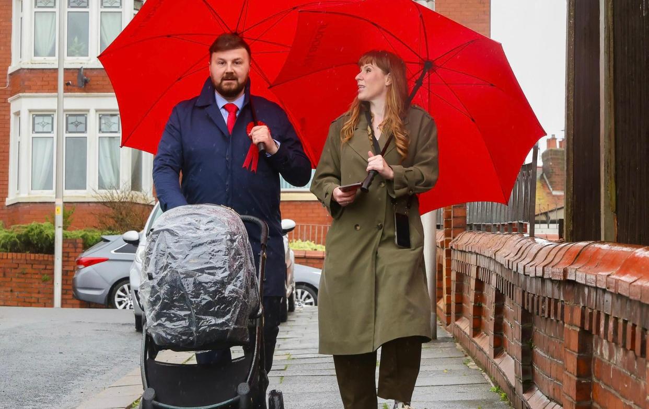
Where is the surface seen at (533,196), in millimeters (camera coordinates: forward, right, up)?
(6168, 1413, 55)

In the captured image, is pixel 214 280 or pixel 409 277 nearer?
pixel 214 280

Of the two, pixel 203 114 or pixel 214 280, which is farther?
pixel 203 114

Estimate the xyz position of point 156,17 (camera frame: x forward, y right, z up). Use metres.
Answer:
(5.63, -1.04, 1.15)

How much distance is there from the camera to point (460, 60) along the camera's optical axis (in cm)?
505

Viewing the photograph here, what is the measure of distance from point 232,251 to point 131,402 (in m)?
3.14

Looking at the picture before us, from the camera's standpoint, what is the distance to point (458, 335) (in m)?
9.40

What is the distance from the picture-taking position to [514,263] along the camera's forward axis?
564 centimetres

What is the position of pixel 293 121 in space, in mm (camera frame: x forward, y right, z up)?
(5336, -182, 488)

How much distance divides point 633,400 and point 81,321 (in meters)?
11.1

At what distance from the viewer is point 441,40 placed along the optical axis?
4.96 m

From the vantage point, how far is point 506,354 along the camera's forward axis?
6.73 metres

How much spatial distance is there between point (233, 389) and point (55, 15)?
940 inches

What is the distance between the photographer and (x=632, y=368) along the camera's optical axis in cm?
350

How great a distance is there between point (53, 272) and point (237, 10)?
52.9 feet

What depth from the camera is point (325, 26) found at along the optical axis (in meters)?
5.12

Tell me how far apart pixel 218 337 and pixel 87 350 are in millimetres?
6931

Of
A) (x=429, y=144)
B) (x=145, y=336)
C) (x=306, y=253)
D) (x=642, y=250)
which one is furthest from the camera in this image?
(x=306, y=253)

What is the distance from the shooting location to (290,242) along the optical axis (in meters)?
22.3

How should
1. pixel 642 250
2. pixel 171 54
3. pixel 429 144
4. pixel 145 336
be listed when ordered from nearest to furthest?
pixel 642 250, pixel 145 336, pixel 429 144, pixel 171 54

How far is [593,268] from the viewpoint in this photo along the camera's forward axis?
3865mm

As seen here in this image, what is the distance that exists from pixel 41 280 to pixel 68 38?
27.4ft

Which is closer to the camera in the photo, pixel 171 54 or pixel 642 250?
pixel 642 250
